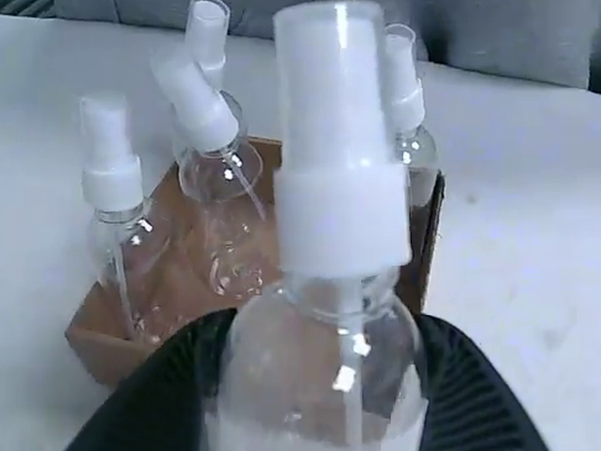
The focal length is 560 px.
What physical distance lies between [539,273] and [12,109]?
401mm

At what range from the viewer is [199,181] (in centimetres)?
26.5

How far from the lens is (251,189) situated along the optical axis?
28.0cm

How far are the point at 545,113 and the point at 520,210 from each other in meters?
0.108

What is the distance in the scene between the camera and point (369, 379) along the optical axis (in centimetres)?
11.2

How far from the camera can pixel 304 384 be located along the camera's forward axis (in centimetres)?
11.2

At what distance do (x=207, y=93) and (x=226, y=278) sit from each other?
0.130 m

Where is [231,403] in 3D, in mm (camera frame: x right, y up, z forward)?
(-14, -36, 113)

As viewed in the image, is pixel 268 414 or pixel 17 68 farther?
pixel 17 68

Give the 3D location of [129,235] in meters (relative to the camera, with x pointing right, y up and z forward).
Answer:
(-0.072, -0.004, 0.239)

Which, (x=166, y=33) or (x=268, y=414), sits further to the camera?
(x=166, y=33)

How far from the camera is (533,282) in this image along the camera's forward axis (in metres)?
0.325

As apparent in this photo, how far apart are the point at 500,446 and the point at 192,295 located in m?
0.259

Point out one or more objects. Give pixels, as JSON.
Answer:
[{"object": "box", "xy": [113, 334]}, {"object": "clear bottle", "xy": [322, 408]}]

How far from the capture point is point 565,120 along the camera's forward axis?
1.369ft

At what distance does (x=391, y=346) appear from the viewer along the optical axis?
0.370 feet

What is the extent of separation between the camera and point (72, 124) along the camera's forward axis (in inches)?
17.10
